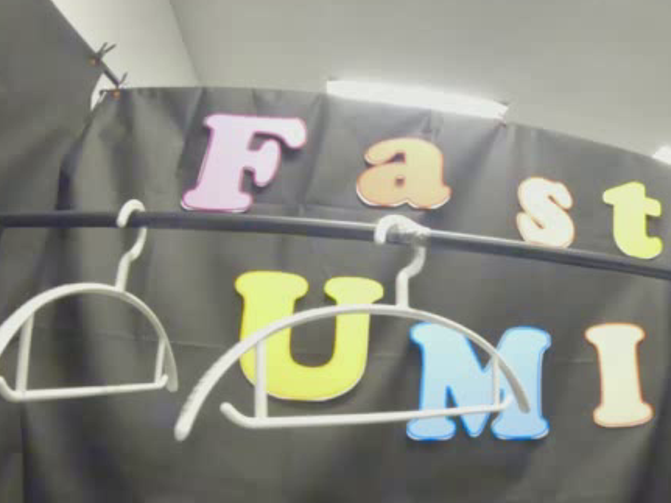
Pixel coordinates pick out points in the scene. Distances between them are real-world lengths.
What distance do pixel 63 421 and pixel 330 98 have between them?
1.180 m

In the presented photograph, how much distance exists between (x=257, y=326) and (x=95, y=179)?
663mm

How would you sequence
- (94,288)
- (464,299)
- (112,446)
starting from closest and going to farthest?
(94,288) → (112,446) → (464,299)

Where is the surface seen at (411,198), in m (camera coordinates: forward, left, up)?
(1.287, -0.193, 0.159)

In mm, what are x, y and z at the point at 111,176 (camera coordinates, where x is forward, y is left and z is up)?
(1258, 618, 254)

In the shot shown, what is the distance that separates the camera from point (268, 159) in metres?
1.326

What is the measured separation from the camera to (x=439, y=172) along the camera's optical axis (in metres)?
1.321

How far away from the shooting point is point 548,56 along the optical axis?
2573mm

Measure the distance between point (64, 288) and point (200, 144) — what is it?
1.077 meters

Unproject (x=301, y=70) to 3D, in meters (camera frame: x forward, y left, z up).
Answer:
(3.162, 0.288, 1.380)

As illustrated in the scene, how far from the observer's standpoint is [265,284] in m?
1.133

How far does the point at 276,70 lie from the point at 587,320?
2.868 meters

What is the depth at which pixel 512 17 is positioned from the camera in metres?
2.406

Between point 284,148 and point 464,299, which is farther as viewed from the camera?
point 284,148

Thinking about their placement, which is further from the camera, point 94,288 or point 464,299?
point 464,299

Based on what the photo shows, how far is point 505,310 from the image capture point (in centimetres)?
107.3

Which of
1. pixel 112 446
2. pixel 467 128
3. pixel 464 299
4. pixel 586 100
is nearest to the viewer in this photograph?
pixel 112 446

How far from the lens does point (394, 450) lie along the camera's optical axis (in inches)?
36.01

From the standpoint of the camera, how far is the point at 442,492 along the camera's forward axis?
87.7cm

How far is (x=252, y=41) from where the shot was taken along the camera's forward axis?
2.969 m

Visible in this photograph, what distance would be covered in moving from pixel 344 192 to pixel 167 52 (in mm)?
2147

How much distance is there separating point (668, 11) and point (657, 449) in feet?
7.840

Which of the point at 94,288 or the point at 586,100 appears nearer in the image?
the point at 94,288
